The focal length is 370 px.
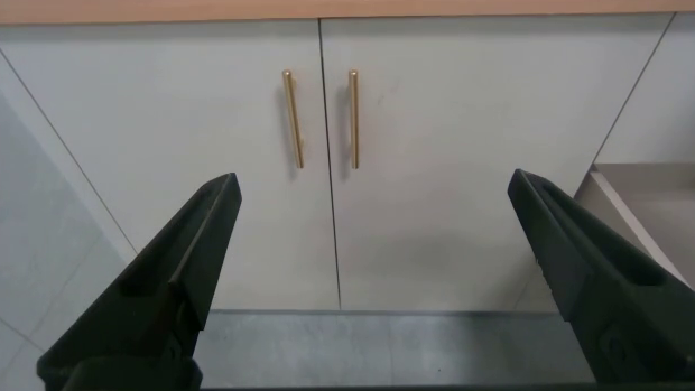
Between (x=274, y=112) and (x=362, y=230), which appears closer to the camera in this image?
(x=274, y=112)

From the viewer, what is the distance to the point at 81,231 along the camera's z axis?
0.60m

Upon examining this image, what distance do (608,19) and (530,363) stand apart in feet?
2.45

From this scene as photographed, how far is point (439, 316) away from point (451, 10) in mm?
760

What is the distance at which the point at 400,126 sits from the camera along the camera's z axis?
504mm

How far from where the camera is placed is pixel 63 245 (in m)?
0.57

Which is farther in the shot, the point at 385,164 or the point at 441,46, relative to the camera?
the point at 385,164

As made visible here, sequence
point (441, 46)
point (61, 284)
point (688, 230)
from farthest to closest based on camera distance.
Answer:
point (688, 230) > point (61, 284) > point (441, 46)

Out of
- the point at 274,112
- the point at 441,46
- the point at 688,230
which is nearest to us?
the point at 441,46

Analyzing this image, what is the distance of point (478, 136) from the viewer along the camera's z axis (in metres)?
0.52

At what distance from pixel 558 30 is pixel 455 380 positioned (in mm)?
736

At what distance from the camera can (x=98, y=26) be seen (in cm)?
41.3

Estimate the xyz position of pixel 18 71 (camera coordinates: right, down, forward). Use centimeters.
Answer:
(-40.9, -15.5, 45.2)

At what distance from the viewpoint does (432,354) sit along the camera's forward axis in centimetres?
86.7

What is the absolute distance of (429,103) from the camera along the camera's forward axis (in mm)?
480

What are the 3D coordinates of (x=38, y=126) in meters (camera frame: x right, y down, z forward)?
(-0.431, -0.097, 0.506)

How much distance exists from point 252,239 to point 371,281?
0.26m

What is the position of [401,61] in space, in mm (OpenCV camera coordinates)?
(65, -161, 438)

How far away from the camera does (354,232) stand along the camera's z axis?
2.160 ft

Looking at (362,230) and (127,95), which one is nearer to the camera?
(127,95)

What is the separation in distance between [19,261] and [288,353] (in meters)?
0.57

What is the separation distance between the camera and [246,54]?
1.423 ft

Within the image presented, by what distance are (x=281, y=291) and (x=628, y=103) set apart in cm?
68.9
